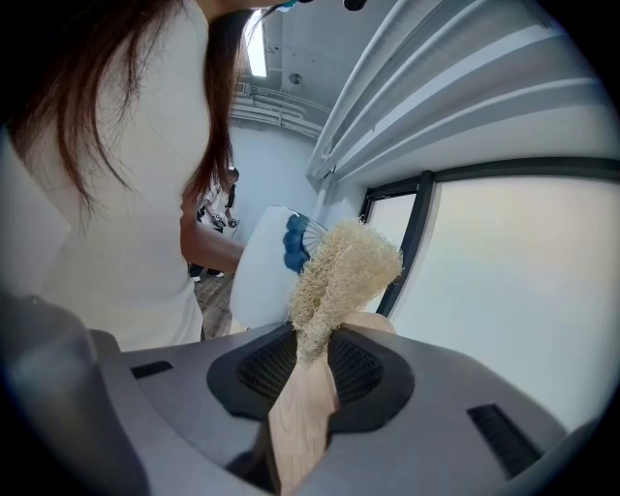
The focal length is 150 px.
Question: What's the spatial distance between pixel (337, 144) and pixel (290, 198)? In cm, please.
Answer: Approximately 132 cm.

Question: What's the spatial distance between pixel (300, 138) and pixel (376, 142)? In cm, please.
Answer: Approximately 184 cm.

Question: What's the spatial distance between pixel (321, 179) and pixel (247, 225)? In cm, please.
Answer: Approximately 155 cm.

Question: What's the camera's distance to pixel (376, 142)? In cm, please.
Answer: Roughly 108 cm.

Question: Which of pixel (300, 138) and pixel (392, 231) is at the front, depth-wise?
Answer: Pretty sure it's pixel (392, 231).

